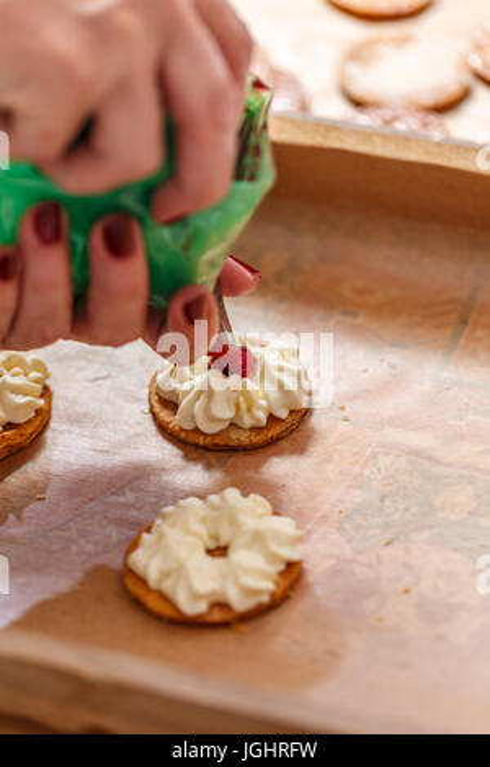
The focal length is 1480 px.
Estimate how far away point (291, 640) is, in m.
0.47
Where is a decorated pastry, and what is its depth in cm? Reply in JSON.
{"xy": [214, 560], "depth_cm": 48.9}
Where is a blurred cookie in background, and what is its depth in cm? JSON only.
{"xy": [405, 72], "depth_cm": 81.6}
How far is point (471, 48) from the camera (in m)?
0.83
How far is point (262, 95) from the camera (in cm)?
44.9
